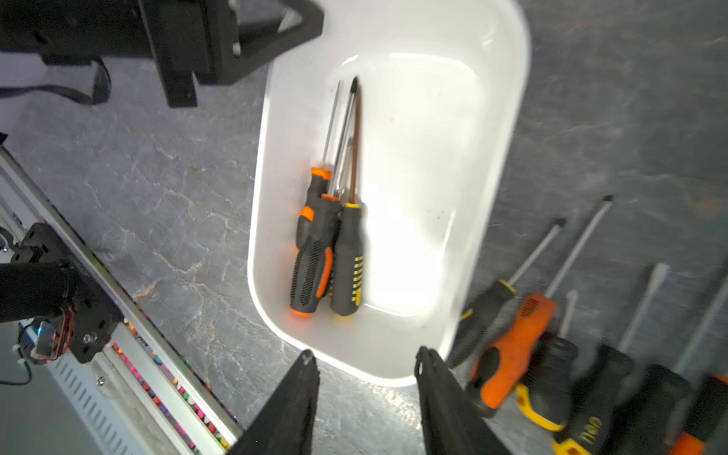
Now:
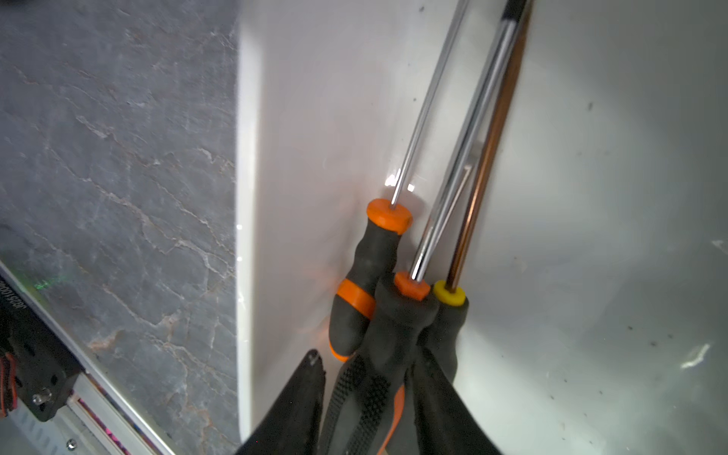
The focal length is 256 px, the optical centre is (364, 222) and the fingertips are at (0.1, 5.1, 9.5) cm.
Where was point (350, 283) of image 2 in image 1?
[306, 207]
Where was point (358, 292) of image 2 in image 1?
[309, 211]
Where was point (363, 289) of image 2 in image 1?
[312, 208]
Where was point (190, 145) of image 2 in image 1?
[224, 158]
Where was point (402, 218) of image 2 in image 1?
[325, 170]
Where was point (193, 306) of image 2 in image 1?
[214, 254]
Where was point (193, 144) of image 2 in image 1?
[227, 157]
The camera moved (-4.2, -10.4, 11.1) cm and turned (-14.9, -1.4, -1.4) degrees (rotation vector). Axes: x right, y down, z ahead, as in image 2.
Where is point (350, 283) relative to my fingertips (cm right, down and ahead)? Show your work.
In image 1: (306, 207)
Lens distortion: small
Corrected for the turn = (306, 207) rotated by (14.9, 1.4, 1.4) degrees = (311, 136)
Disparity in y = 136 - 283 = -147 px
Pixels from centre = 136 - 222 = -86 px
Depth = (focal length * move down - pixels from centre * move ahead) / disparity = (256 * (-10.4) - (-86) * 11.1) / (-147) = (-2662.4 - (-954.6)) / (-147) = -1707.8 / (-147) = 11.6 cm
Right of the camera: about -0.6 cm
Down from the camera: about 2.6 cm
From the fingertips = (right, down, depth) - fingertips = (-0.6, 2.6, 11.6) - (0.1, 5.1, 9.5) = (-0.7, -2.5, 2.1) cm
Would closing now pinch that exact spot? no
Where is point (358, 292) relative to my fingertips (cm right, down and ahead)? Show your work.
In image 1: (309, 211)
Lens distortion: small
Corrected for the turn = (309, 211) rotated by (14.9, 1.4, 1.4) degrees = (314, 141)
Disparity in y = 141 - 292 = -151 px
Pixels from centre = 141 - 222 = -81 px
Depth = (focal length * move down - pixels from centre * move ahead) / disparity = (256 * (-10.4) - (-81) * 11.1) / (-151) = (-2662.4 - (-899.1)) / (-151) = -1763.3 / (-151) = 11.7 cm
Right of the camera: about -0.3 cm
Down from the camera: about 3.0 cm
From the fingertips = (right, down, depth) - fingertips = (-0.3, 3.0, 11.7) - (0.1, 5.1, 9.5) = (-0.4, -2.1, 2.2) cm
Would closing now pinch that exact spot? no
